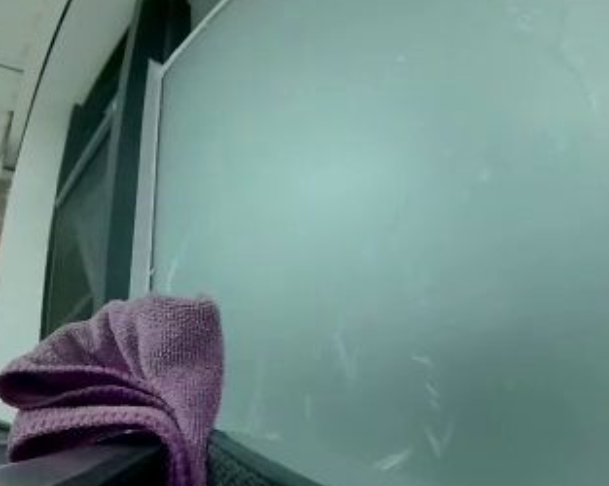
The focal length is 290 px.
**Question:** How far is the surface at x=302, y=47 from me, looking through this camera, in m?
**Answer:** About 0.494 metres.

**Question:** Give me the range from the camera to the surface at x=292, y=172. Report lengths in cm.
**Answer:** About 45.5 centimetres.

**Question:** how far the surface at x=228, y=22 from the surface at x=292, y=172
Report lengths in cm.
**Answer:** About 51.4 centimetres.

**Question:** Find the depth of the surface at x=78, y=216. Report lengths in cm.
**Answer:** About 91.8 centimetres.

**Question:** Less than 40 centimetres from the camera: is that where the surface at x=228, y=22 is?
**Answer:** Nope.

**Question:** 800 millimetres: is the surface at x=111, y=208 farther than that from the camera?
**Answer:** Nope.

